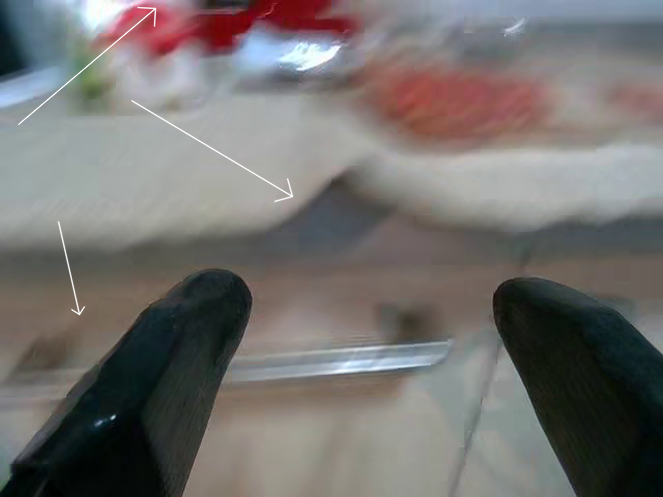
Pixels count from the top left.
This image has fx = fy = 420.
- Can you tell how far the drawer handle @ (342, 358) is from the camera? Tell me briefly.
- Somewhere near 21.0 cm.
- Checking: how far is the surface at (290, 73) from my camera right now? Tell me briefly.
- Looks like 24.9 cm.
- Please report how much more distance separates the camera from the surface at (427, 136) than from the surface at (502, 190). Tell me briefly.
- by 2.5 cm
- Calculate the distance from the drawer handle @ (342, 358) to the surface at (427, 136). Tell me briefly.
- Around 11.3 cm, point to point.
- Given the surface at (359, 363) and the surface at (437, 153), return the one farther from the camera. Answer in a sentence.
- The surface at (359, 363) is further away.
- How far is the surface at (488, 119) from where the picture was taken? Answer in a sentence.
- It's about 19.0 cm away.
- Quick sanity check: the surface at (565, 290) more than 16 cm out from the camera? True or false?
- false
